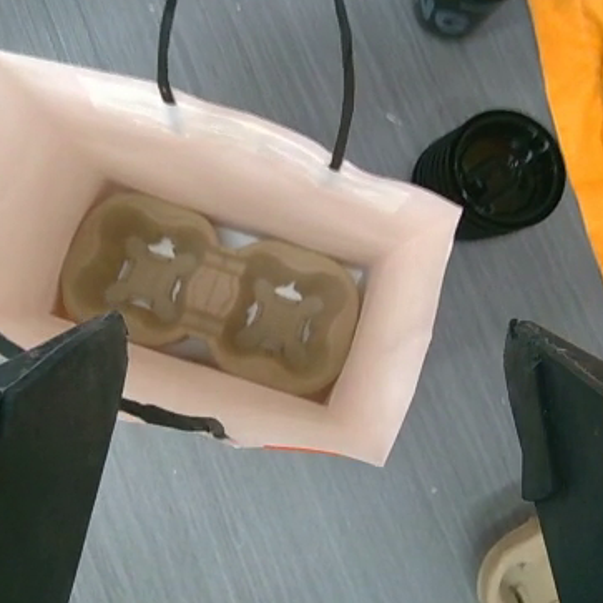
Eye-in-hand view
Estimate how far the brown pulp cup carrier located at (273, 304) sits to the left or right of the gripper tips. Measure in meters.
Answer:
Should be 0.04 meters left.
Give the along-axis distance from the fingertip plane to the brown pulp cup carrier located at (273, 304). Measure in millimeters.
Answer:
Looks like 216 millimeters.
